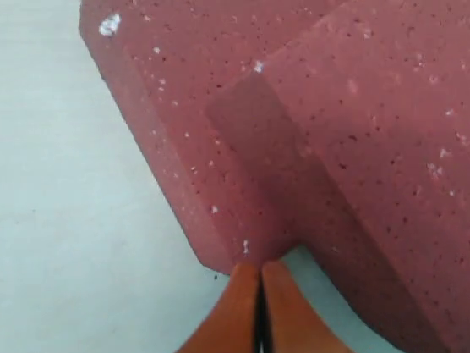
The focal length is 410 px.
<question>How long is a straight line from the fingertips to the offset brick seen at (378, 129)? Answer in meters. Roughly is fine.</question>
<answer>0.06</answer>
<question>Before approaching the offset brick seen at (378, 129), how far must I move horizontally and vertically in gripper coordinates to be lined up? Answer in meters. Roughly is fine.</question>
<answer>0.03 to the right, 0.04 up</answer>
